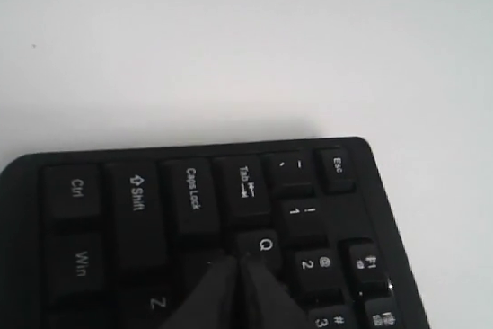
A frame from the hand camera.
Sideways, where's the keyboard seen at 103,237 compared to the fingertips?
=> 41 mm left
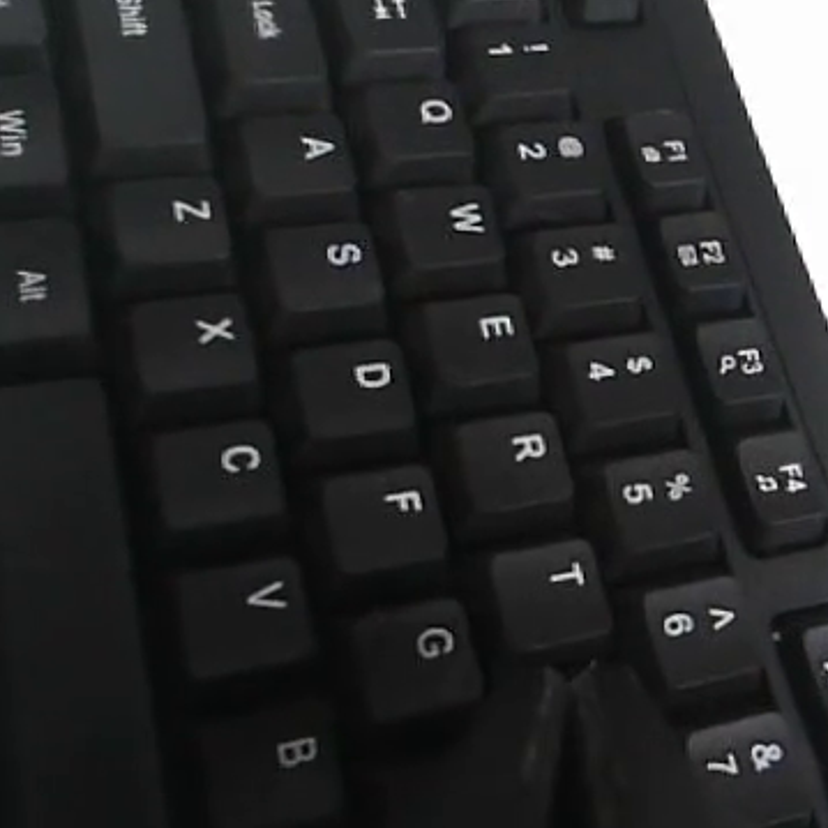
Sideways, where's the keyboard seen at 319,356 compared to the fingertips?
=> 32 mm left
